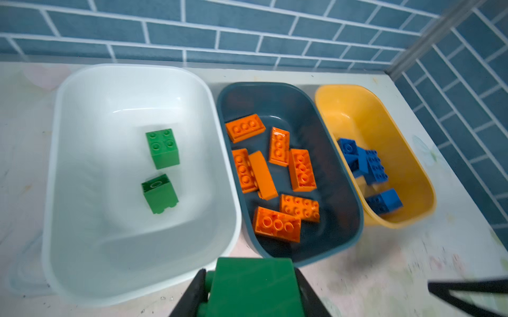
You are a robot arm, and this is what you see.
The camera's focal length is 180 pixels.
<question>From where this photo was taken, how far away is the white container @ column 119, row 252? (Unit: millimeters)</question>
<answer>about 202 mm</answer>
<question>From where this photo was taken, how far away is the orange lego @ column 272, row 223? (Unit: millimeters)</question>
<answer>about 242 mm</answer>
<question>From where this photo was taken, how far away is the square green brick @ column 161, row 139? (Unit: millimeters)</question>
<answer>about 222 mm</answer>
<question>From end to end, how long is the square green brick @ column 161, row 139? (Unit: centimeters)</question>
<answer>about 4.6 cm</answer>
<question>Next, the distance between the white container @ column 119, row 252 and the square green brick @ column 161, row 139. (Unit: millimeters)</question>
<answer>about 131 mm</answer>
